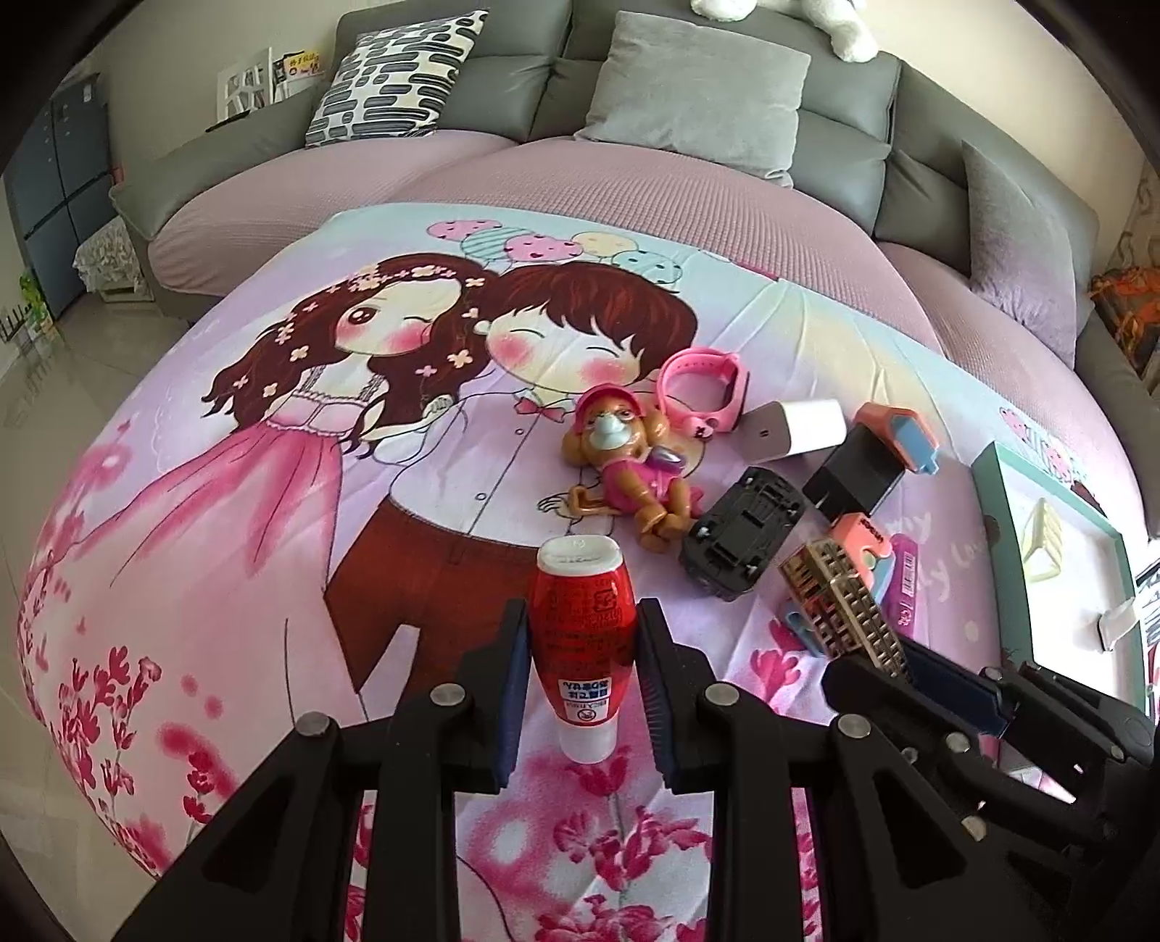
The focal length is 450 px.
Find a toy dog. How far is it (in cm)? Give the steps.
Position in the image: (618, 436)
Opposite edges: (564, 436), (697, 496)
Apparent span = √((697 − 564)² + (496 − 436)²) = 146 px
Actual span ≈ 6.6 cm
Depth = focal length × actual span / apparent span = 450 × 6.6 / 146 = 20.3 cm
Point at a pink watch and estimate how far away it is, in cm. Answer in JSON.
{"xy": [707, 361], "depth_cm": 24.2}
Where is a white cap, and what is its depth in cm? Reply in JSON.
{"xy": [586, 743], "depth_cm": 11.9}
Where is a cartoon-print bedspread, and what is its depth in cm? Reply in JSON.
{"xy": [316, 508], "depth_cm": 17.8}
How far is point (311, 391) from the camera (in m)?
0.217
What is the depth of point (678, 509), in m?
0.178
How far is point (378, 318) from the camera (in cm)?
24.9
